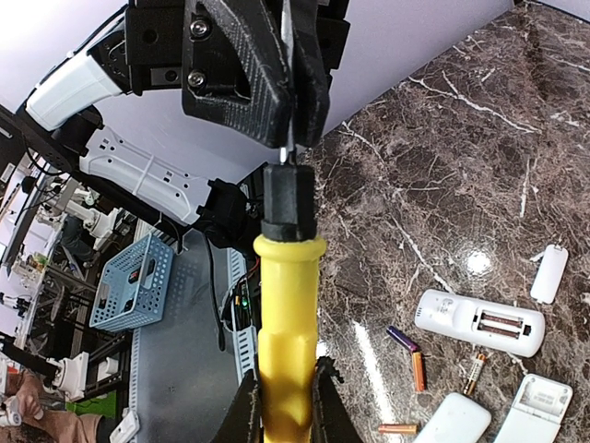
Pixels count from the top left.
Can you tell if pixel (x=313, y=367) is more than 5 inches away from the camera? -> No.
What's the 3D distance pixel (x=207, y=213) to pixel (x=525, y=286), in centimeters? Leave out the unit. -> 41.3
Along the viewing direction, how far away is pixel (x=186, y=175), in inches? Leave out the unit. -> 17.4
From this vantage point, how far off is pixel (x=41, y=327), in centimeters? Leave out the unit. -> 216.0
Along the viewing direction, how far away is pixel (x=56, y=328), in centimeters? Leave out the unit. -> 196.1
